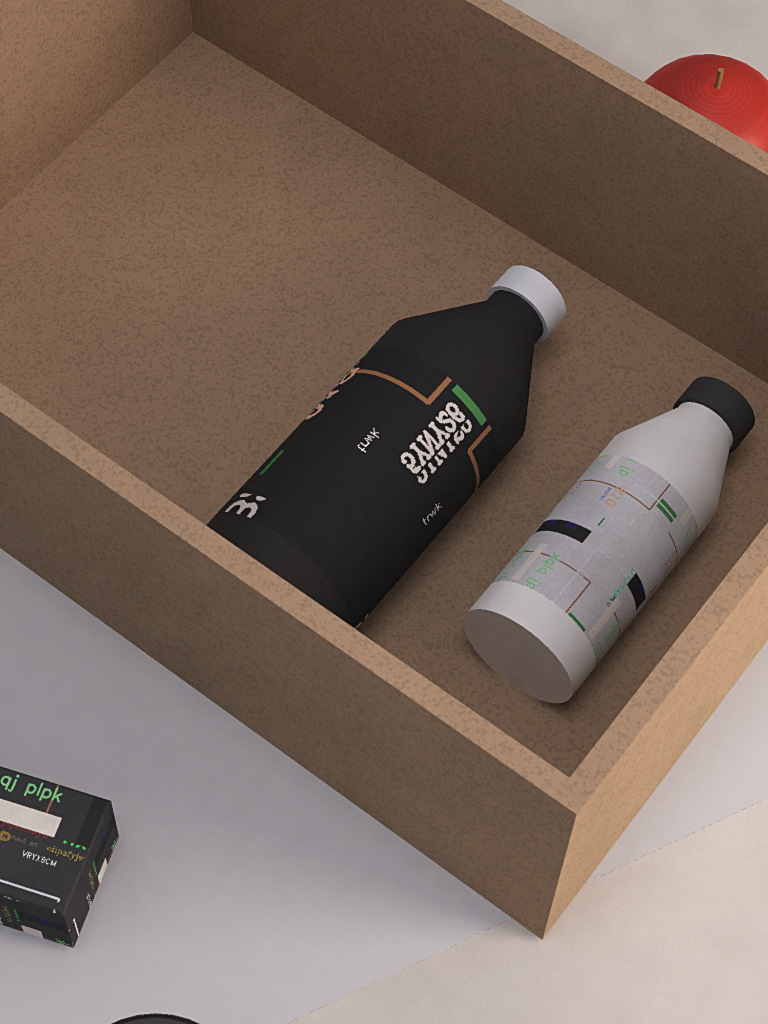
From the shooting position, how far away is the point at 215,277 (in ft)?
2.995

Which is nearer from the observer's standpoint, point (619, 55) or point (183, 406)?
point (183, 406)

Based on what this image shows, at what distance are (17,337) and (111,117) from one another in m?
0.122

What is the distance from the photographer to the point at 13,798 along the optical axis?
75.9 cm

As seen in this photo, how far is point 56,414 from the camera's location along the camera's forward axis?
87.7 centimetres

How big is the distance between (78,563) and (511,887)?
0.654ft

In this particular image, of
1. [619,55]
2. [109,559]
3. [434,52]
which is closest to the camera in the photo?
[109,559]

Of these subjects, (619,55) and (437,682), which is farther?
(619,55)

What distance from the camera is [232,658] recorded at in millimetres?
769

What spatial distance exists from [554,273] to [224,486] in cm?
17.3

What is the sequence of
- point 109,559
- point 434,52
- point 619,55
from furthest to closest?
point 619,55
point 434,52
point 109,559

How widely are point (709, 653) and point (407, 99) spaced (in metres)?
0.309

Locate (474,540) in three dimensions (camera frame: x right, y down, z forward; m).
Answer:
(0.036, 0.011, 0.853)

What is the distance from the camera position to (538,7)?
998 mm

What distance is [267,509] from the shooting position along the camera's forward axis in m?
0.781

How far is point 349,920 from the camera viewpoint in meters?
0.777

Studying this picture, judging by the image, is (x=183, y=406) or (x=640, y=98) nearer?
(x=640, y=98)

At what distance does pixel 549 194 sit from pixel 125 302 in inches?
7.19

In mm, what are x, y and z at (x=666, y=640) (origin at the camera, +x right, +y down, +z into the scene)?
(109, 50, 833)

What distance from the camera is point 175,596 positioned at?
0.761 meters

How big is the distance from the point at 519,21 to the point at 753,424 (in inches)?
7.16

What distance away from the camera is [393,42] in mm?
888

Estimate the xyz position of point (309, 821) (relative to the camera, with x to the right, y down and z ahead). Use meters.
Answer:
(-0.027, 0.114, 0.795)
